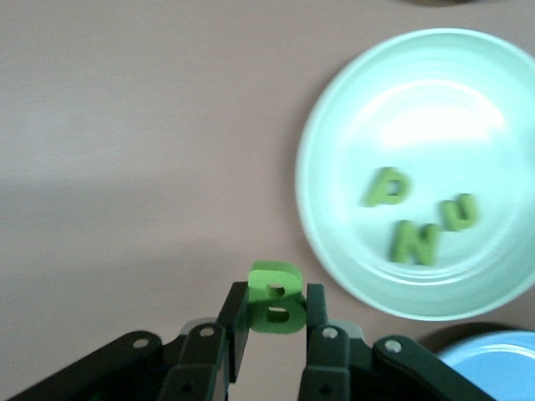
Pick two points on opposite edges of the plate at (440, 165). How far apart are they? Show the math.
Physical span ≈ 19.7 cm
Edge pixels: (440, 28), (440, 319)
Span in the image = 319 - 28 = 291 px
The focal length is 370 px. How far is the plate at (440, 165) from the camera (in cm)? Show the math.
Depth = focal length * physical span / span in the image = 370 * 19.7 / 291 = 25.0 cm
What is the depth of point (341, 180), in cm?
25.9
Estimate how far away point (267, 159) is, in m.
0.26
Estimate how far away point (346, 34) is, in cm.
26.0
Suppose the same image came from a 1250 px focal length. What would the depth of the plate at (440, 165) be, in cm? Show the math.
Depth = focal length * physical span / span in the image = 1250 * 19.7 / 291 = 84.6 cm
